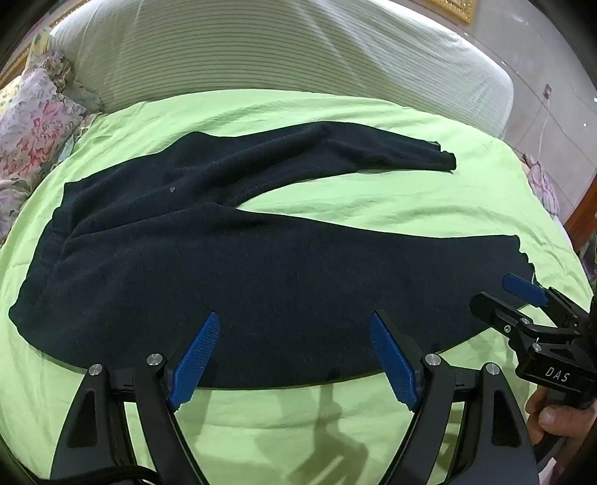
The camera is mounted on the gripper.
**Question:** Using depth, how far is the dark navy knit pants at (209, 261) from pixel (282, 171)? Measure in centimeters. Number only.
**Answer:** 15.2

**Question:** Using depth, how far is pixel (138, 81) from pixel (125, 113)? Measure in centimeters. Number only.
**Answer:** 8.5

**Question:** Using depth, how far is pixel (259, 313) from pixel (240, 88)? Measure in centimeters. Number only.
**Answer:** 45.6

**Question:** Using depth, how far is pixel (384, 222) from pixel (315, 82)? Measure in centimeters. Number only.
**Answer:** 37.6

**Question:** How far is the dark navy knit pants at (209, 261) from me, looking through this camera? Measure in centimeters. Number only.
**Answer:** 19.1

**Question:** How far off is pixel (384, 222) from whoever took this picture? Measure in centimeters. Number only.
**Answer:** 25.0

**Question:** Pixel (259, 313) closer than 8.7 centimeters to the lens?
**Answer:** No.

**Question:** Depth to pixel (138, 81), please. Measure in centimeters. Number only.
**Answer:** 31.2

